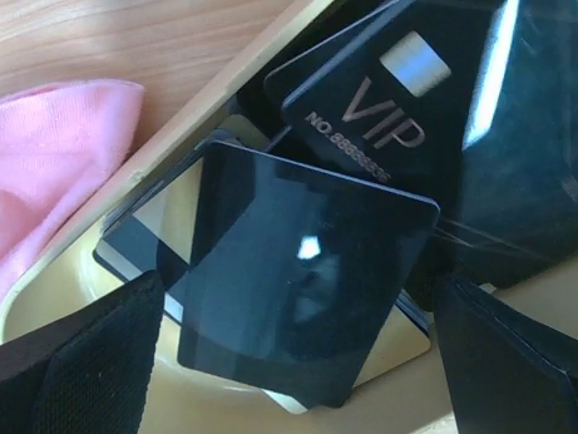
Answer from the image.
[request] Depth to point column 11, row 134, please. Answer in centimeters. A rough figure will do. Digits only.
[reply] 14
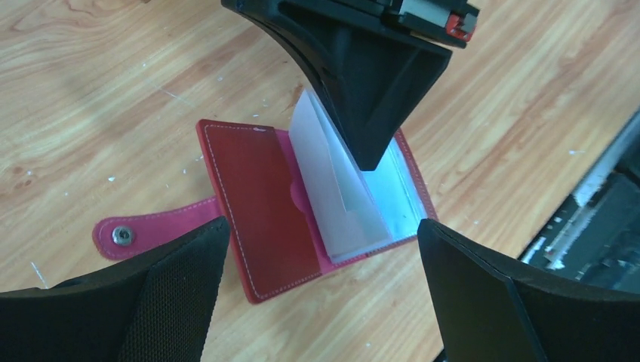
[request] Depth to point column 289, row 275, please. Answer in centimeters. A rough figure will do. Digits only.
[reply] 18
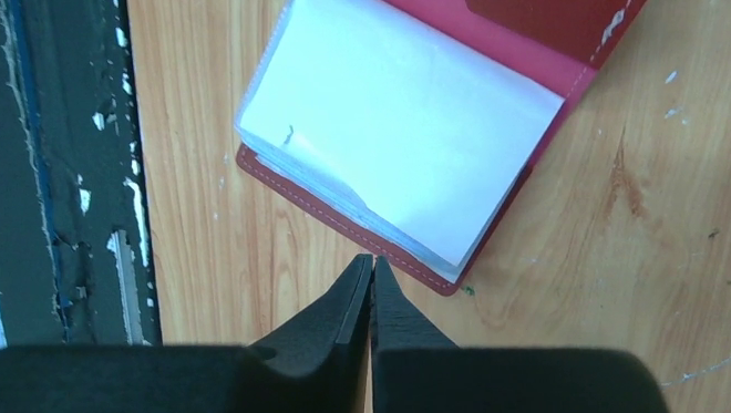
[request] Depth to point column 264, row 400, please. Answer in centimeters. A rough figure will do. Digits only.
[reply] 4
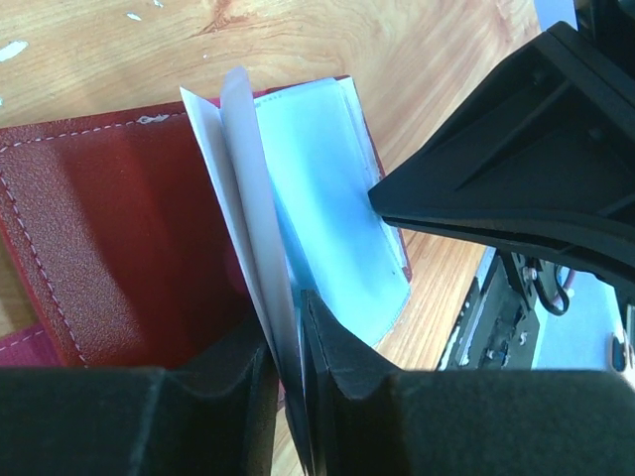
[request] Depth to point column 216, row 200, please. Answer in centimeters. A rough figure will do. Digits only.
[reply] 13
